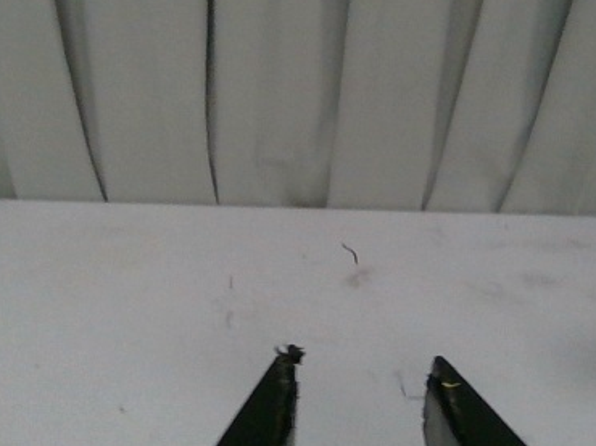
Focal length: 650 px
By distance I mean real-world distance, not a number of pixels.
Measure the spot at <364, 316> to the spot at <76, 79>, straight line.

about 353mm

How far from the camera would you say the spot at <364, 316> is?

about 559mm

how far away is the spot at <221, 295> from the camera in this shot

about 577mm

